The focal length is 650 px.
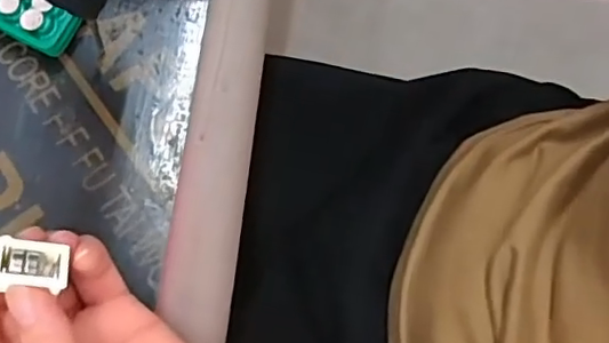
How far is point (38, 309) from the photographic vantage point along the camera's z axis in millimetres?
224

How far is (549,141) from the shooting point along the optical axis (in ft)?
1.386

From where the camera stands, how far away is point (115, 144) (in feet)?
1.042

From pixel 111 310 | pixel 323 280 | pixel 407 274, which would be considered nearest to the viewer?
pixel 111 310

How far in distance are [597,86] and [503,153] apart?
0.147 m

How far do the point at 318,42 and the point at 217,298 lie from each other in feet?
1.084

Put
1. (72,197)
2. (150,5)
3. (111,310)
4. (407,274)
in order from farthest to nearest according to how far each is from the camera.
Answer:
(407,274), (150,5), (72,197), (111,310)

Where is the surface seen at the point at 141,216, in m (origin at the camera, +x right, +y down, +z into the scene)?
(-0.080, 0.022, 0.311)

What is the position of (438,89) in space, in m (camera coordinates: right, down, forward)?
(0.106, -0.068, 0.548)

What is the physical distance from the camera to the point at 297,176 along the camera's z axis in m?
0.474

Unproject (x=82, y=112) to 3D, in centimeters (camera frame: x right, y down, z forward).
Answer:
(-11.3, -3.0, 31.8)

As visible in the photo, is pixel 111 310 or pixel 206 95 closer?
pixel 111 310

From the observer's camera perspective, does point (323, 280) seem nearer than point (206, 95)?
No

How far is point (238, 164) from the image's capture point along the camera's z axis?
31.5 cm

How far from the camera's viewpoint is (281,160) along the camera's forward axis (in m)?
0.474

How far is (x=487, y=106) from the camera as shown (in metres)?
0.511

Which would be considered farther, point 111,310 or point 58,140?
point 58,140

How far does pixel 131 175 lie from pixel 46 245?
82 millimetres

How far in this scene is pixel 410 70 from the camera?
22.86 inches

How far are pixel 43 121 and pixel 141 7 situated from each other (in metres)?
0.082

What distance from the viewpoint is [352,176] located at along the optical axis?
47.5 cm

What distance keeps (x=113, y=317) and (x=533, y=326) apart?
21.6 centimetres

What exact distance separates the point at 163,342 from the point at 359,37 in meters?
0.366
